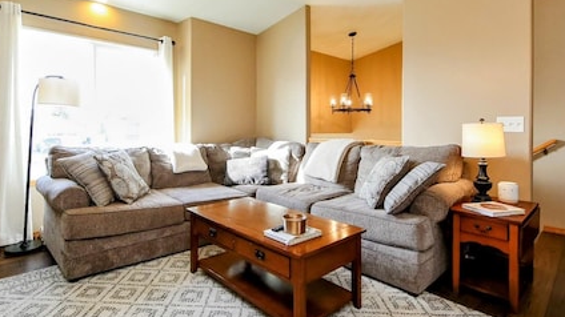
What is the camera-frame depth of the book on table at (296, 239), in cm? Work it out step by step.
Opposite edges: (263, 233), (322, 234)
Physical size parallel to the image plane ≈ 34.1 cm
Apparent size = √((322 - 263)² + (234 - 233)²) = 59 px
Focal length ≈ 310 px
Distance from the camera = focal length · physical size / apparent size = 310 · 34.1 / 59 = 179.2 cm
